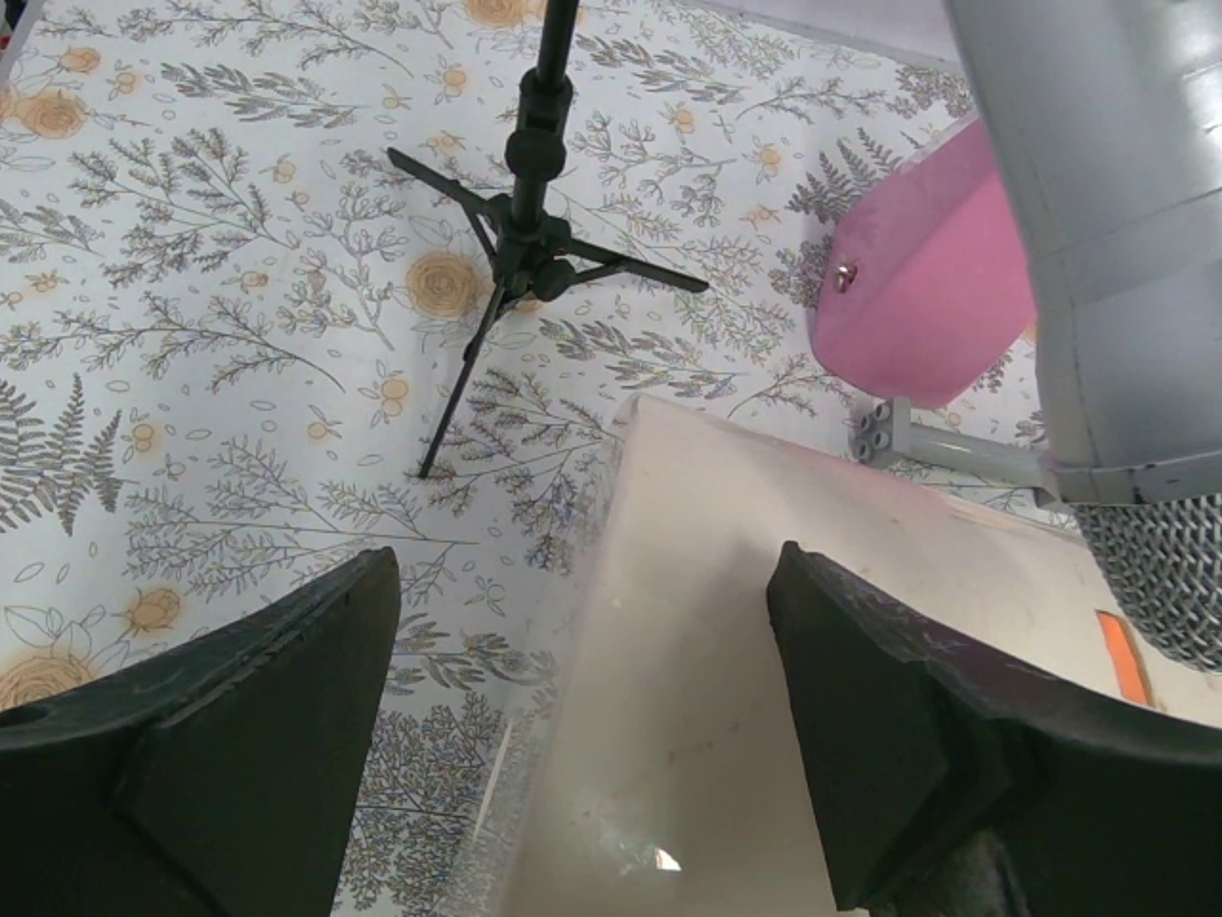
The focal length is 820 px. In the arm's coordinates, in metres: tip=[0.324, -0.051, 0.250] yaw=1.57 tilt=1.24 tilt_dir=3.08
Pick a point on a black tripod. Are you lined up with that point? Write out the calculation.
Black tripod: pixel (535, 243)
Spot straight below the gripper: (488, 695)
Error right in the picture ~ 0.007 m
Error up in the picture ~ 0.189 m
Picture right, in the arm's axes = (cos(yaw), sin(yaw)) = (cos(1.57), sin(1.57)) = (0.001, 1.000)
Picture up, in the arm's axes = (-sin(yaw), cos(yaw)) = (-1.000, 0.001)
Move = error right * picture right + error up * picture up = 0.007 * (0.001, 1.000) + 0.189 * (-1.000, 0.001) = (-0.189, 0.007) m
Target = tip + move = (0.324, -0.051) + (-0.189, 0.007) = (0.135, -0.044) m
Length of the move = sqrt((-0.189)**2 + 0.007**2) = 0.189 m
Lined up (within 0.02 m)? 0.189 >= 0.02, so no
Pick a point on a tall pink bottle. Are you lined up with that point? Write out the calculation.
Tall pink bottle: pixel (928, 310)
Spot straight below the gripper: (488, 695)
Error right in the picture ~ 0.201 m
Error up in the picture ~ 0.179 m
Picture right, in the arm's axes = (cos(yaw), sin(yaw)) = (cos(1.57), sin(1.57)) = (0.001, 1.000)
Picture up, in the arm's axes = (-sin(yaw), cos(yaw)) = (-1.000, 0.001)
Move = error right * picture right + error up * picture up = 0.201 * (0.001, 1.000) + 0.179 * (-1.000, 0.001) = (-0.179, 0.201) m
Target = tip + move = (0.324, -0.051) + (-0.179, 0.201) = (0.145, 0.150) m
Length of the move = sqrt((-0.179)**2 + 0.201**2) = 0.269 m
Lined up (within 0.02 m)? 0.269 >= 0.02, so no
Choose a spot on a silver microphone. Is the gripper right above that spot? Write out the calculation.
Silver microphone: pixel (1209, 247)
Spot straight below the gripper: (488, 695)
Error right in the picture ~ 0.063 m
Error up in the picture ~ 0.024 m
Picture right, in the arm's axes = (cos(yaw), sin(yaw)) = (cos(1.57), sin(1.57)) = (0.001, 1.000)
Picture up, in the arm's axes = (-sin(yaw), cos(yaw)) = (-1.000, 0.001)
Move = error right * picture right + error up * picture up = 0.063 * (0.001, 1.000) + 0.024 * (-1.000, 0.001) = (-0.024, 0.063) m
Target = tip + move = (0.324, -0.051) + (-0.024, 0.063) = (0.300, 0.012) m
Length of the move = sqrt((-0.024)**2 + 0.063**2) = 0.067 m
Lined up (within 0.02 m)? 0.067 >= 0.02, so no
